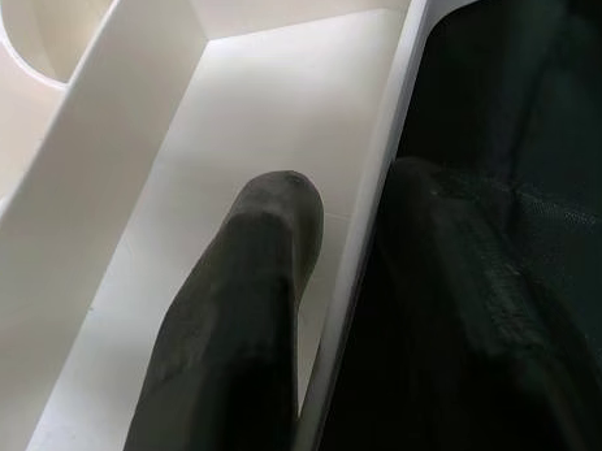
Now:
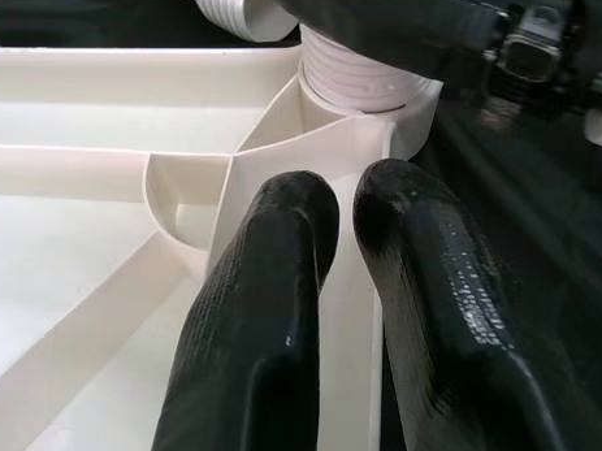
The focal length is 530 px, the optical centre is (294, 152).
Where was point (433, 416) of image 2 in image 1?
on the gripper
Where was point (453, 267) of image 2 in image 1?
on the gripper
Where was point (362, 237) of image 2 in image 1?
on the gripper
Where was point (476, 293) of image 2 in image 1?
on the gripper
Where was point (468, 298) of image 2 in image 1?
on the gripper
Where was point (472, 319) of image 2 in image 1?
on the gripper
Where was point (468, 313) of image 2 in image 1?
on the gripper
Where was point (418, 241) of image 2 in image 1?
on the gripper
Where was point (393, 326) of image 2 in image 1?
on the gripper
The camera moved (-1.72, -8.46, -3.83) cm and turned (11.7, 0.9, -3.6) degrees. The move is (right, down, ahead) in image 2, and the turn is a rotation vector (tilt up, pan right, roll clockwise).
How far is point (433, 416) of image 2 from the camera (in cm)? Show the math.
Match in image 1: it moves with the camera, so can't triangulate
Depth: about 6.2 cm
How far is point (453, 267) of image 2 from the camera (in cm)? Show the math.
Match in image 1: it moves with the camera, so can't triangulate
Depth: about 6.5 cm
